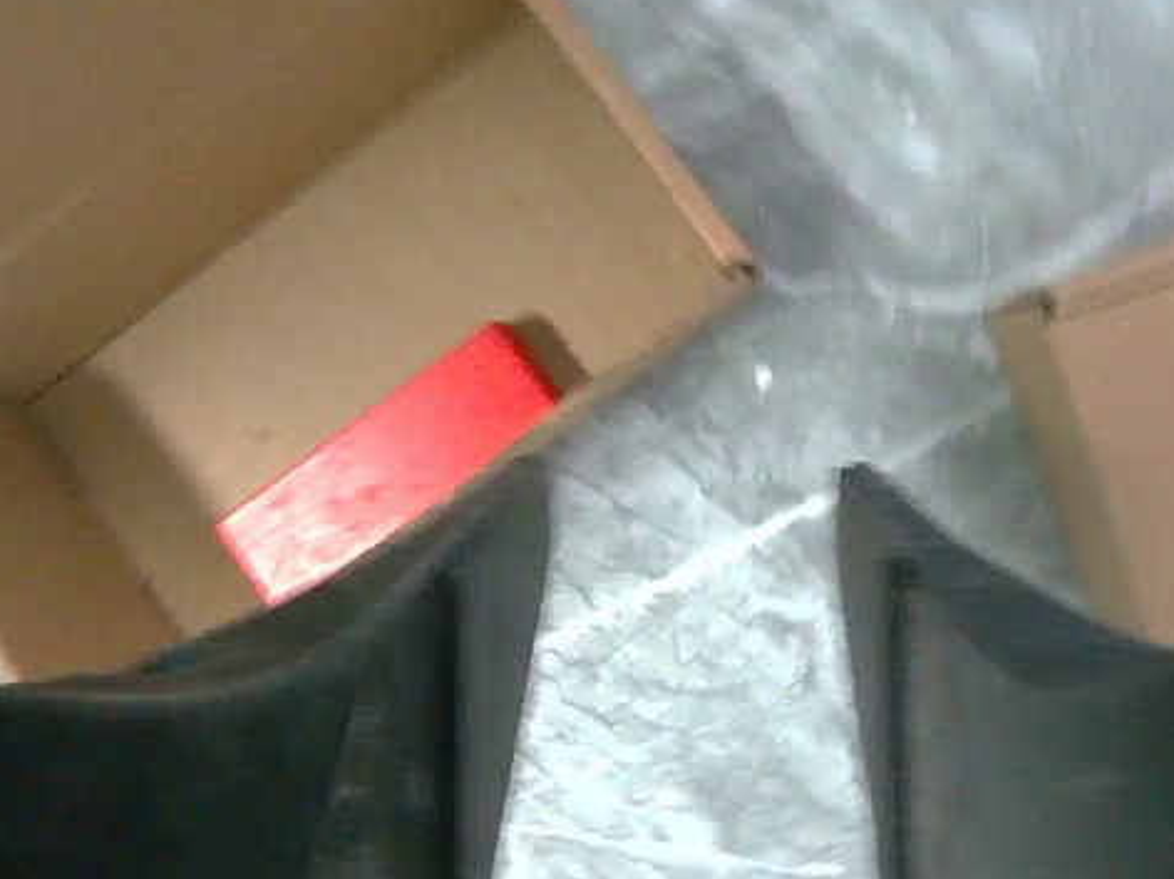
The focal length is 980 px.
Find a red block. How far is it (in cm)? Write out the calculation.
Position in the image: (450, 420)
Edge pixels: (246, 573), (532, 362)
Size in pixels = √((532 − 246)² + (573 − 362)²) = 355 px
Actual size ≈ 8.7 cm
Distance = focal length × actual size ÷ size in pixels = 980 × 8.7 ÷ 355 = 24.0 cm
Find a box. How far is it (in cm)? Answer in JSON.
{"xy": [274, 127], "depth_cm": 22.1}
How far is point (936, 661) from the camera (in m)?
0.075
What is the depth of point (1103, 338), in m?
0.177
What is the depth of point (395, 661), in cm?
7.7
